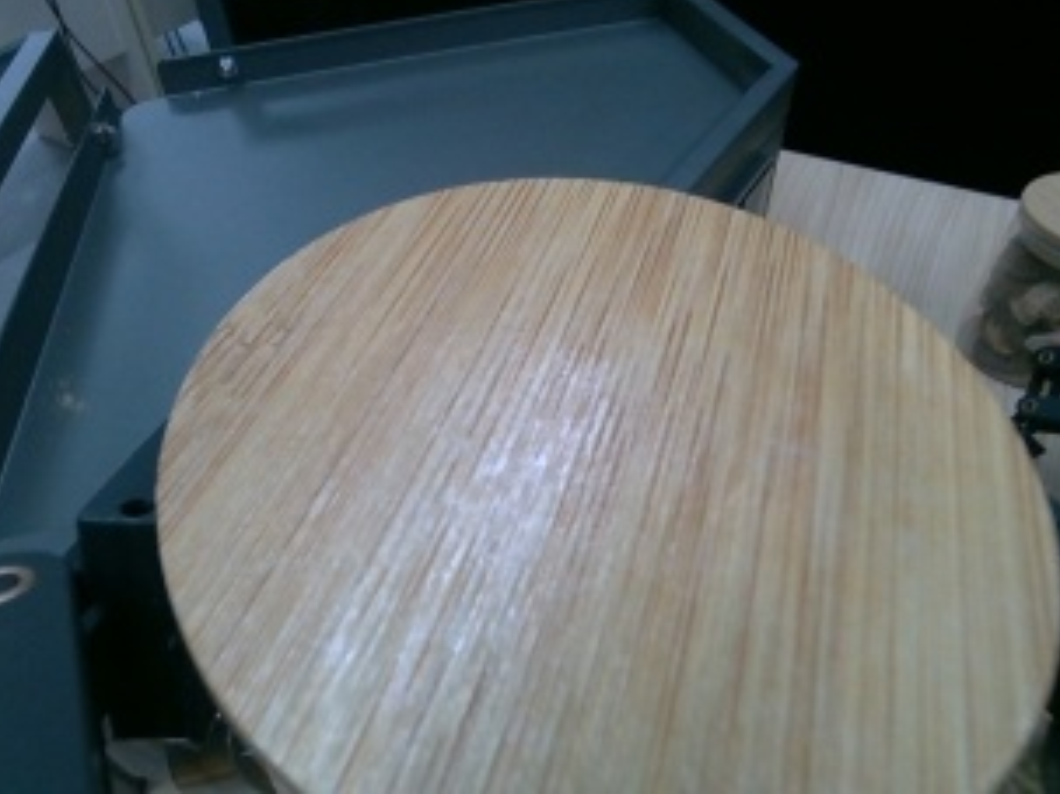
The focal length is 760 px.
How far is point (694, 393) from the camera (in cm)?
7.6
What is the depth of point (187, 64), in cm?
38.5
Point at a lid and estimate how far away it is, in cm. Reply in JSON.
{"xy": [606, 494], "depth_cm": 6.8}
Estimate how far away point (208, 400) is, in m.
0.078
